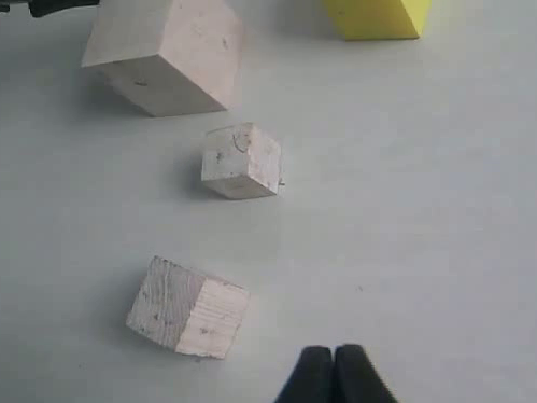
**If the large wood cube at pixel <167, 53> were nudged slightly rightward in the image, would it get farther sideways from the yellow cube at pixel <361, 18>?**
No

**To place a cup beside the yellow cube at pixel <361, 18> on the side away from the large wood cube at pixel <167, 53>, should it go left or right of the yellow cube at pixel <361, 18> in the image?**
Right

**On which side of the small cube at pixel <188, 311>, right or left as the camera sees it, should a brace go so it doesn't tip when the gripper pulls it sideways?**
Right

